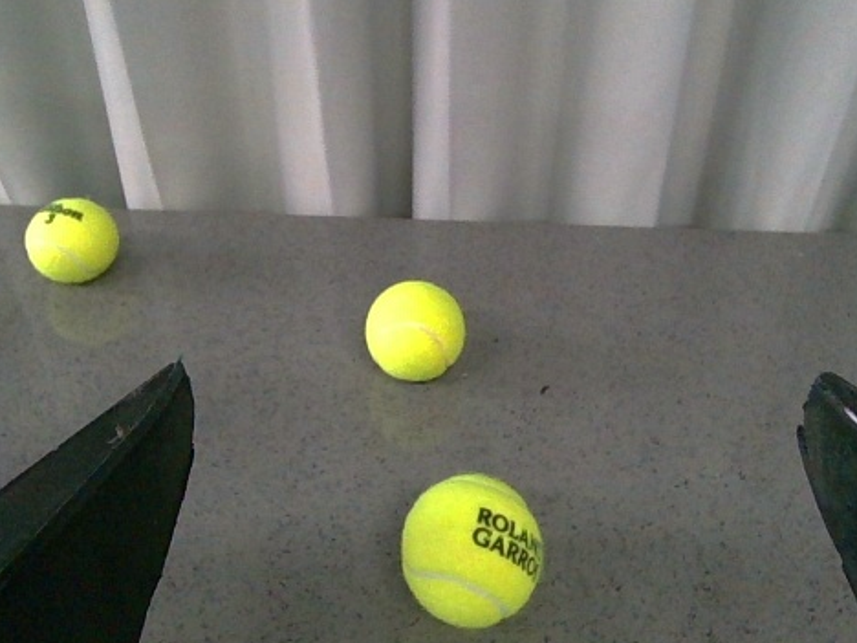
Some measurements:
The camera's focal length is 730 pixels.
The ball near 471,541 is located 10.1 in from the end effector's fingertips.
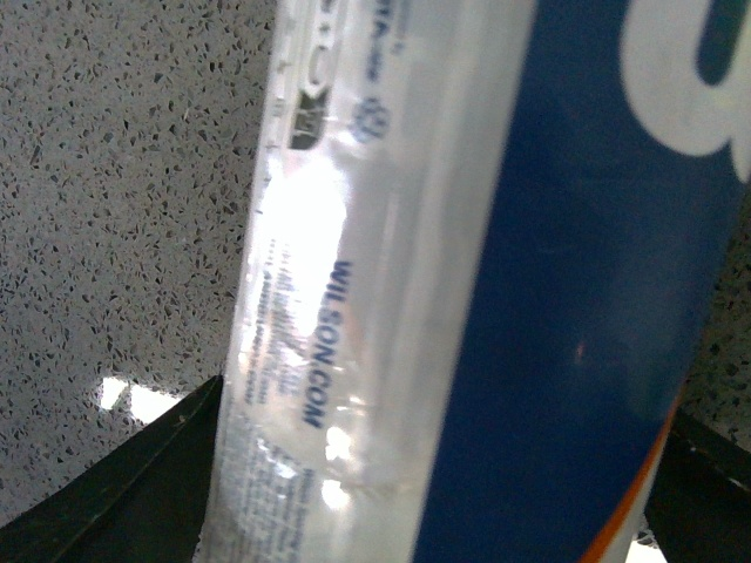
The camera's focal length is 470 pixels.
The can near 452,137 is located 2.5 in from the end effector's fingertips.
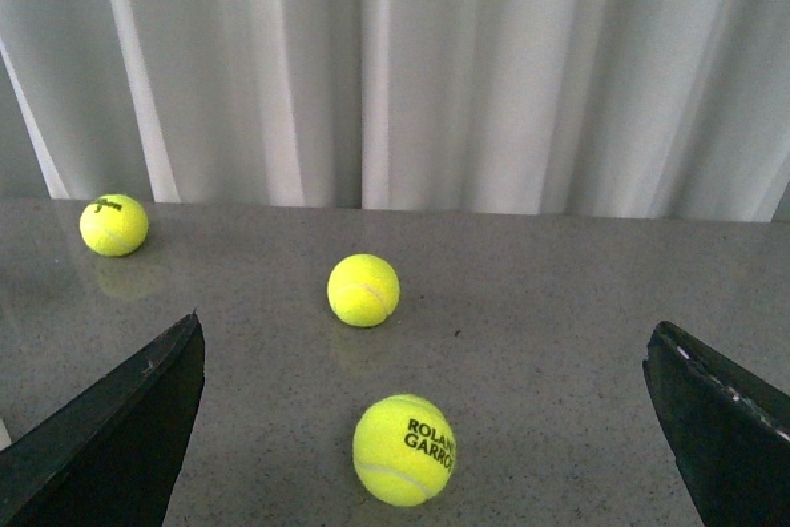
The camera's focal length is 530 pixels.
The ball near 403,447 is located 10.1 in from the end effector's fingertips.
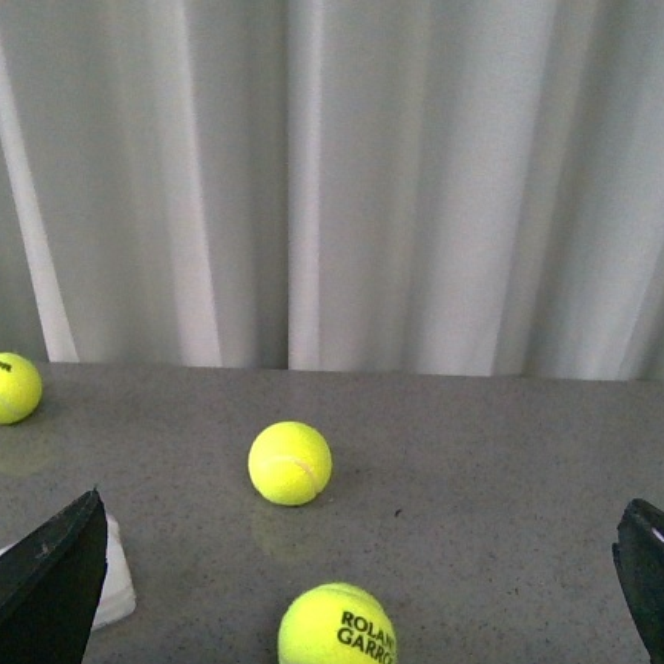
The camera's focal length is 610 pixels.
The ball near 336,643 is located 10.1 in from the end effector's fingertips.
